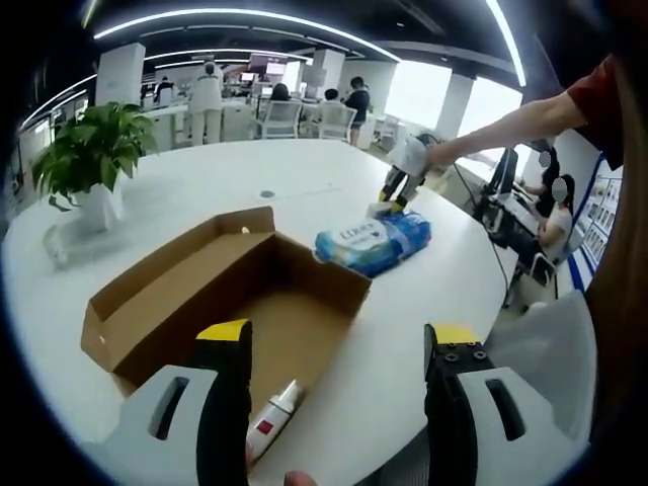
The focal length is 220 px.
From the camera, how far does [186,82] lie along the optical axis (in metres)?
3.383

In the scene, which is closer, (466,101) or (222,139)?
(222,139)

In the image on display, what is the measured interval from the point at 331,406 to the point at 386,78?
6658mm

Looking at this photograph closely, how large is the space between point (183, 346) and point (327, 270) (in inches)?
8.50

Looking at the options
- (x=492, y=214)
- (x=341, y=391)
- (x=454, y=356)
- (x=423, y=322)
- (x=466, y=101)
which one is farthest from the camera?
(x=466, y=101)

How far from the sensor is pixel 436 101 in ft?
13.320

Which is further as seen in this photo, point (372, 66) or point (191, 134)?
point (372, 66)

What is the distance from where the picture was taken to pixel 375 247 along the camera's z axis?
35.9cm

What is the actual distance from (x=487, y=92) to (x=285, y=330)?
5619 mm

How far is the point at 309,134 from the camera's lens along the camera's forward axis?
3095mm

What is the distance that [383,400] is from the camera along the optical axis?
21.1 centimetres

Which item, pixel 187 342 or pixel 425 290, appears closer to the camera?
pixel 187 342

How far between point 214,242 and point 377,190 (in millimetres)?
554

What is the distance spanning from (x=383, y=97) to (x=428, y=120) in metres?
1.542

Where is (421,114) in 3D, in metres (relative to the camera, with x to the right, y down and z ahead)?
(2.209, -2.995, 4.450)

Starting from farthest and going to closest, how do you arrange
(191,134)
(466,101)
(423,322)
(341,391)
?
(466,101)
(191,134)
(423,322)
(341,391)

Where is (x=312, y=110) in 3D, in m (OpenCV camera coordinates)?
(-0.356, -2.086, 3.185)

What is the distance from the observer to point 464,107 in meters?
3.636

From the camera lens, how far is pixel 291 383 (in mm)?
197

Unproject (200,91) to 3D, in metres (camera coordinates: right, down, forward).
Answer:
(-1.542, -1.663, 1.722)

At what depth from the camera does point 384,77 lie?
15.703ft

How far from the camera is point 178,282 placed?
0.220 metres

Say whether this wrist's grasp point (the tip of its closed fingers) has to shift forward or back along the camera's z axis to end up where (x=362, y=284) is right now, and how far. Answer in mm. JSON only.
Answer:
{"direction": "forward", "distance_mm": 142}

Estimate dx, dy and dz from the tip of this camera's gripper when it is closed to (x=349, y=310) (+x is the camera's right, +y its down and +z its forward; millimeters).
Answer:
(26, 60, 176)

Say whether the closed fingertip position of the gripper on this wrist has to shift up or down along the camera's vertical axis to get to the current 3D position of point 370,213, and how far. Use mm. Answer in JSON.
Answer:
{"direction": "up", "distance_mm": 99}

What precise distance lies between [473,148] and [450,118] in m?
5.056

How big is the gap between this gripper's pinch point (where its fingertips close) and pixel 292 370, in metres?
0.163
